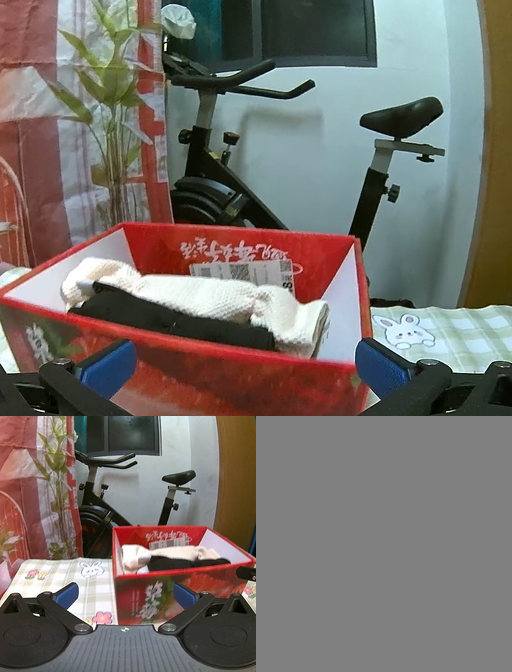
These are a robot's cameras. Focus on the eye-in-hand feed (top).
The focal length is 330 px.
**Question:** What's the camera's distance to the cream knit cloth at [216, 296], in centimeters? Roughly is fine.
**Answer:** ~30 centimeters.

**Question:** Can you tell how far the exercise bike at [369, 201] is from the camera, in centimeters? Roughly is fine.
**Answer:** ~94 centimeters.

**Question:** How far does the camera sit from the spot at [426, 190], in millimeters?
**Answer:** ~1134 millimeters.

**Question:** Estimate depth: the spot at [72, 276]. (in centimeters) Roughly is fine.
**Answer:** ~31 centimeters.

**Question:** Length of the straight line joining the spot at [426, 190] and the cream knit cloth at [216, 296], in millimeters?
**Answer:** ~1074 millimeters.

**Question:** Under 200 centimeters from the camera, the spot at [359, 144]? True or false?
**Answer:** True.

